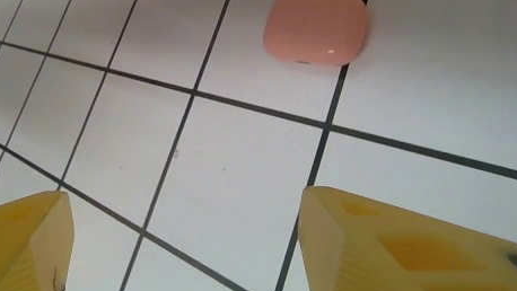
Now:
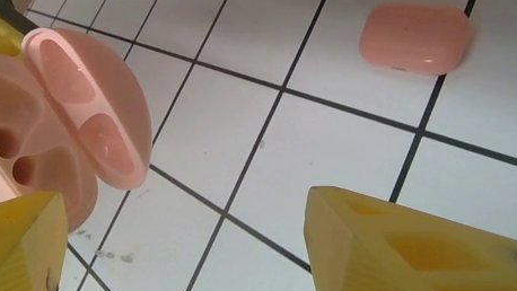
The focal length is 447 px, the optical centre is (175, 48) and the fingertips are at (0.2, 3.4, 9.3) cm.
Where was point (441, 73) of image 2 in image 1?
[344, 64]
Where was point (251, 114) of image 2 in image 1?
[164, 122]
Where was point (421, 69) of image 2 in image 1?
[324, 60]
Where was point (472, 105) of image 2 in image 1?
[374, 95]
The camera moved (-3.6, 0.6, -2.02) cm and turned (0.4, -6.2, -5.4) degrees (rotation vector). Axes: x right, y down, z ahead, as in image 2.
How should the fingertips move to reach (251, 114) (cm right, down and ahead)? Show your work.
In image 1: (164, 122)
Lens distortion: small
With the camera's turn undone = (164, 122) rotated by (-0.4, 6.2, 5.4) degrees = (205, 126)
Disparity in x = 205 − 251 = -46 px
Pixels from centre = 205 − 175 = 30 px
Depth = (focal length × move right − pixels from centre × move ahead) ÷ disparity = (447 × (-3.6) − 30 × (-2.02)) ÷ (-46) = (-1609.2 − (-60.6)) ÷ (-46) = -1548.6 ÷ (-46) = 33.7 cm
Right of the camera = (x − centre x) × depth ÷ focal length = (251 − 175) × 33.7 ÷ 447 = 5.7 cm
Down from the camera = (y − centre y) × depth ÷ focal length = (114 − 48) × 33.7 ÷ 447 = 5.0 cm
From the fingertips = (right, down, depth) − fingertips = (5.7, 5.0, 33.7) − (0.2, 3.4, 9.3) = (5.5, 1.6, 24.4) cm
Is that point where the fingertips would close? no
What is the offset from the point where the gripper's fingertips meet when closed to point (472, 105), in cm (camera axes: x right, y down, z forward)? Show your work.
In image 1: (374, 95)
Lens distortion: small
With the camera's turn undone = (374, 95) rotated by (-0.4, 6.2, 5.4) degrees = (429, 123)
Disparity in x = 429 − 472 = -43 px
Pixels from centre = 429 − 175 = 254 px
Depth = (focal length × move right − pixels from centre × move ahead) ÷ disparity = (447 × (-3.6) − 254 × (-2.02)) ÷ (-43) = (-1609.2 − (-513.08)) ÷ (-43) = -1096.12 ÷ (-43) = 25.5 cm
Right of the camera ≈ 17.1 cm
Down from the camera ≈ 3.3 cm
From the fingertips = (right, down, depth) − fingertips = (17.1, 3.3, 25.5) − (0.2, 3.4, 9.3) = (16.9, -0.1, 16.2) cm
Is that point where the fingertips would close? no
